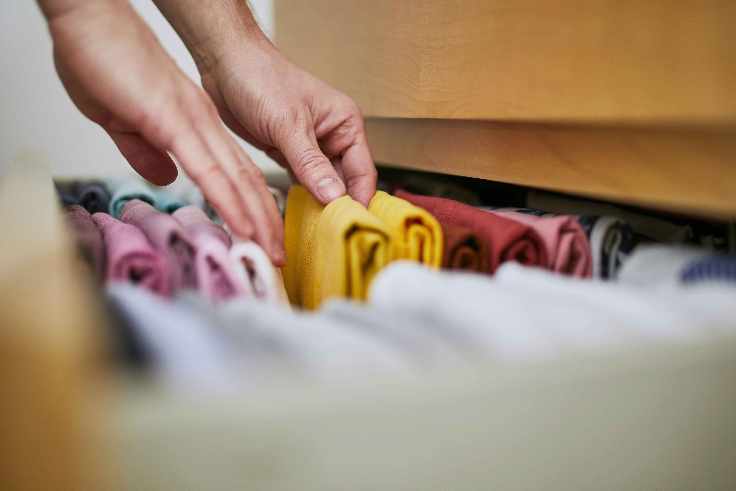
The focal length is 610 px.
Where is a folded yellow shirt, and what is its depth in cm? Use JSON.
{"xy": [331, 249], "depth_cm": 42.2}
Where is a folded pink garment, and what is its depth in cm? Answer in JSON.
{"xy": [559, 241], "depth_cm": 43.8}
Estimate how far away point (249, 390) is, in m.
0.271
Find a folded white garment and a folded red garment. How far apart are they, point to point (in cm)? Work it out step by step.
Folded white garment: pixel (176, 339), depth ≈ 29.5 cm
Folded red garment: pixel (486, 229), depth ≈ 44.9 cm
Offset in the image plane ≈ 18.9 cm
Depth offset = 44.9 - 29.5 = 15.4 cm
Distance = √(offset in the image plane² + depth offset²) = √(18.9² + 15.4²) = 24.4 cm
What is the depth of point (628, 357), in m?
0.301
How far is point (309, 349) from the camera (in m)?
0.299
